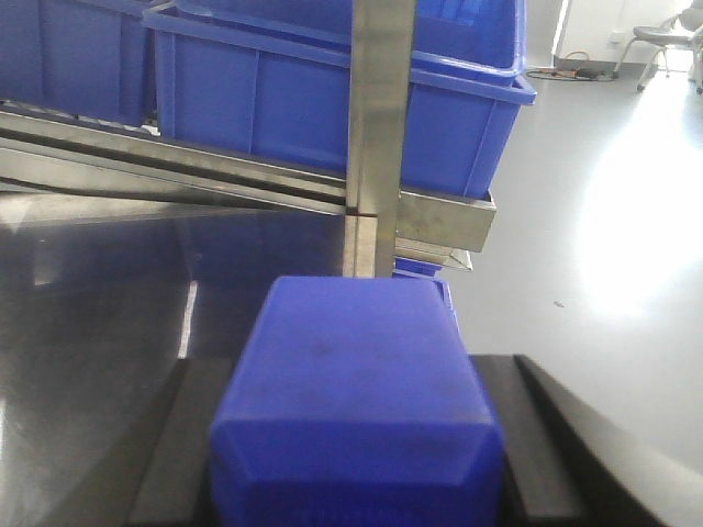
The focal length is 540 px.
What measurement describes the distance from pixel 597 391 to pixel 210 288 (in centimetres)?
121.2

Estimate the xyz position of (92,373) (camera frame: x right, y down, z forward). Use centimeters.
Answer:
(-19.2, 9.7, 40.9)

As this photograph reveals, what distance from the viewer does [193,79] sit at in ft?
2.192

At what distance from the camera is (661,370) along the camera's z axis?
1460 mm

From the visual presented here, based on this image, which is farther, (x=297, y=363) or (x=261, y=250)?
(x=261, y=250)

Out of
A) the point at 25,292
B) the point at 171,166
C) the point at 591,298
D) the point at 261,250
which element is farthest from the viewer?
the point at 591,298

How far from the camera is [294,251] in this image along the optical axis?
581 millimetres

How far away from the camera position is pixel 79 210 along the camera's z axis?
650 mm

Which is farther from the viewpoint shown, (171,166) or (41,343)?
(171,166)

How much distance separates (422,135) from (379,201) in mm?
105

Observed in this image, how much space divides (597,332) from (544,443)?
5.549 feet

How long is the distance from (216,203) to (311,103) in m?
0.172

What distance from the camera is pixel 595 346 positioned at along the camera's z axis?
61.06 inches

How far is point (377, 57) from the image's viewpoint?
56.6 centimetres

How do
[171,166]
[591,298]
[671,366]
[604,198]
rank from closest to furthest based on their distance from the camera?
[171,166] → [671,366] → [591,298] → [604,198]

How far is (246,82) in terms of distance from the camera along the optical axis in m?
0.665

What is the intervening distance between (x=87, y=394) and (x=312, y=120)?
0.418 meters

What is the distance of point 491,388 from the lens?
0.097 metres

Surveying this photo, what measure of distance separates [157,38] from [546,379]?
0.660 meters

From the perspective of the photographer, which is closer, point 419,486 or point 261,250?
point 419,486

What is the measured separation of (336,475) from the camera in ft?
0.228

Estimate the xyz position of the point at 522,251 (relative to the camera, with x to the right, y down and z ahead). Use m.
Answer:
(0.651, 0.027, 2.037)

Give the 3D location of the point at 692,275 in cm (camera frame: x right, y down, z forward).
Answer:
(119.9, 10.6, 189.9)
